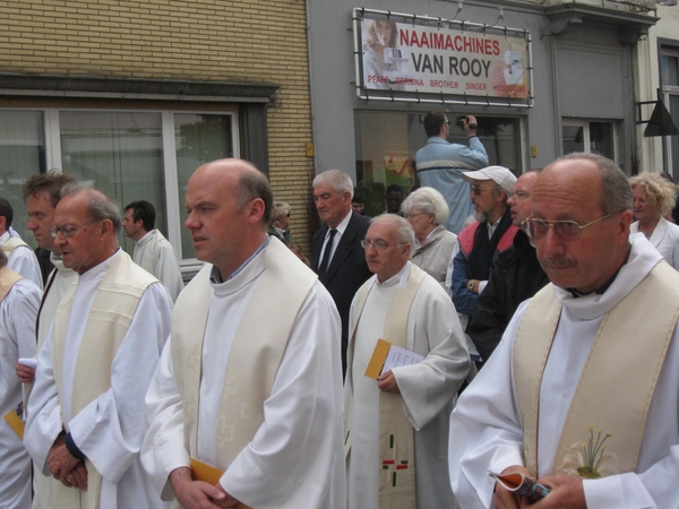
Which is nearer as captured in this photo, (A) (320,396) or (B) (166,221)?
(A) (320,396)

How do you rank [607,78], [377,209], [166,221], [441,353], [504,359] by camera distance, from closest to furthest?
[504,359], [441,353], [166,221], [377,209], [607,78]

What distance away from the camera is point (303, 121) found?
1132 centimetres

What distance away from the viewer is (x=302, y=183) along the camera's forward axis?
1126 cm

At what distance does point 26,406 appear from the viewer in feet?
13.8

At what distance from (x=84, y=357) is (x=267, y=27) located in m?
8.15

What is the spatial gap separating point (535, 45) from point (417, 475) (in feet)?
37.7

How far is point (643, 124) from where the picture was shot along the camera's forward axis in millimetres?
16484

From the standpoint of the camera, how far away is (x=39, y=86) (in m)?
8.95

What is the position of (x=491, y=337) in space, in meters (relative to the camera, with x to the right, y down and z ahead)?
(0.81, 0.44, 4.14)

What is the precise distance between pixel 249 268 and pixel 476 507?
125 cm

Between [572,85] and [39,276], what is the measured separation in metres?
11.8

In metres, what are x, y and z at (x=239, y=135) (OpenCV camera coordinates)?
(-1.39, -1.66, 10.85)

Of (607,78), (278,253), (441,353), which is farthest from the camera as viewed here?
(607,78)

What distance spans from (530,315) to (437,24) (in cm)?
1087

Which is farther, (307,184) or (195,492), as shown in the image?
(307,184)

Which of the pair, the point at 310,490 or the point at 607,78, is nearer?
the point at 310,490

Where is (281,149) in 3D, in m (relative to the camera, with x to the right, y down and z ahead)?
(-0.82, -1.48, 11.05)

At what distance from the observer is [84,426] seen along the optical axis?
11.9 ft

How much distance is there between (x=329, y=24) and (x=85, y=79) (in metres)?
3.94

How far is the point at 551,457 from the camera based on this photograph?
2.46 meters

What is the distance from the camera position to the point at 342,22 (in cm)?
1170

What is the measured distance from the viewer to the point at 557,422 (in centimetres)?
246
